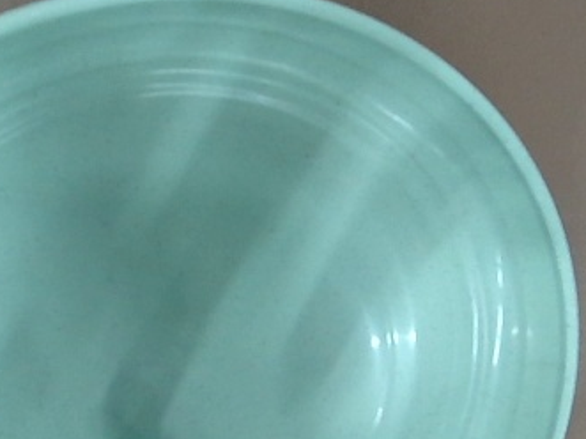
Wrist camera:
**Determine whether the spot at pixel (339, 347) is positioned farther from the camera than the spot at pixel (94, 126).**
yes

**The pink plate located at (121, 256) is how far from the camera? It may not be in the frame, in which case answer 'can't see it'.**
can't see it

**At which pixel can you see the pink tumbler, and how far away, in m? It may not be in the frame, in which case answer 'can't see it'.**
can't see it

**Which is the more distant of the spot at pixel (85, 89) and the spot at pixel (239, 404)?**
the spot at pixel (239, 404)

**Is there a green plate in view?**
yes

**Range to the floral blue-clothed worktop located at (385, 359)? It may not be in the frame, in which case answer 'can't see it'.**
can't see it

